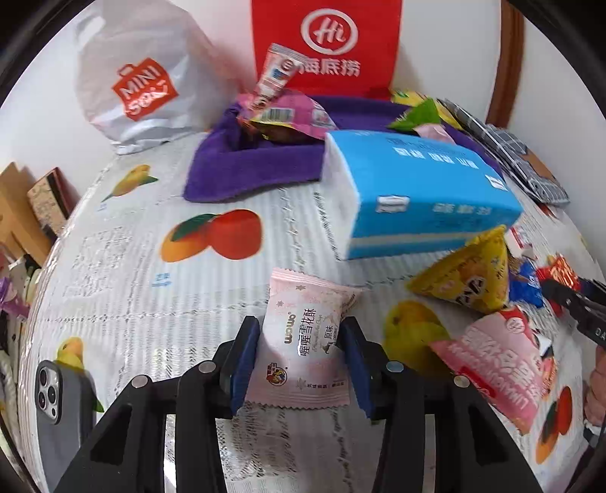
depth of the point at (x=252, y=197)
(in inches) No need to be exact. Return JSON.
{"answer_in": 8}

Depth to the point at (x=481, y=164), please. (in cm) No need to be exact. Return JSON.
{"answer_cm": 14}

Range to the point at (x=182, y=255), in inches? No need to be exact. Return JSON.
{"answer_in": 6}

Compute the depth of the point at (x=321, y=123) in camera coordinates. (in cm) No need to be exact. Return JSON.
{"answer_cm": 22}

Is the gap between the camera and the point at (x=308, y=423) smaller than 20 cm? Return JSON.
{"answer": true}

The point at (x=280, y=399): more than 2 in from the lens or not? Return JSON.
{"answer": true}

